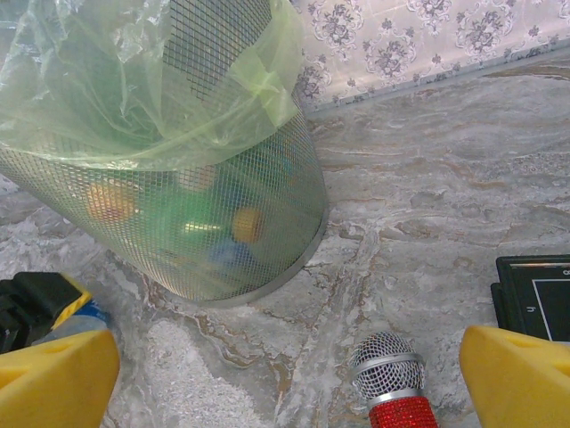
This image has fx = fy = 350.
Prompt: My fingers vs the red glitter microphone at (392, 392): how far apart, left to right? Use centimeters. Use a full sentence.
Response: Seen from the wrist camera, the red glitter microphone at (392, 392) is offset from the fingertips by 6.4cm right.

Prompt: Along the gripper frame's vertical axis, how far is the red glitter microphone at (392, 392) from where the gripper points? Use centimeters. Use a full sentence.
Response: The up/down offset of the red glitter microphone at (392, 392) from the tool axis, in gripper coordinates, is 11.7cm down.

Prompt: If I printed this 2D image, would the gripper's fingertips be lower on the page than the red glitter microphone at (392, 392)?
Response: No.

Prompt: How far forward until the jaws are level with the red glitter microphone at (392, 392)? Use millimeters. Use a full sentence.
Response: The fingertips would come level with the red glitter microphone at (392, 392) after a forward move of 75mm.

